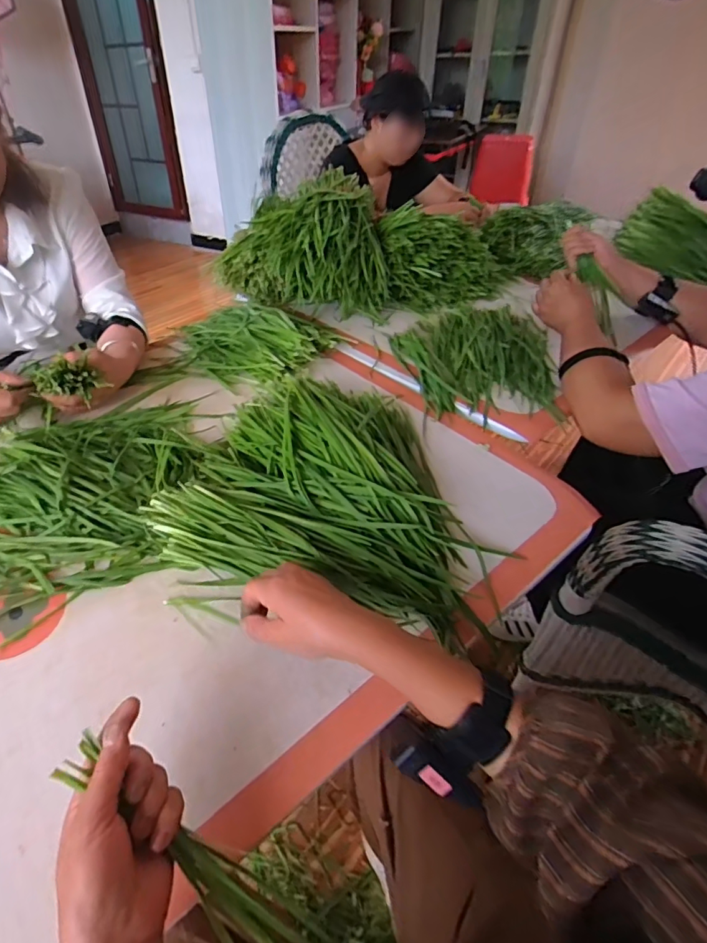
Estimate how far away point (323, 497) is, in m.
0.577
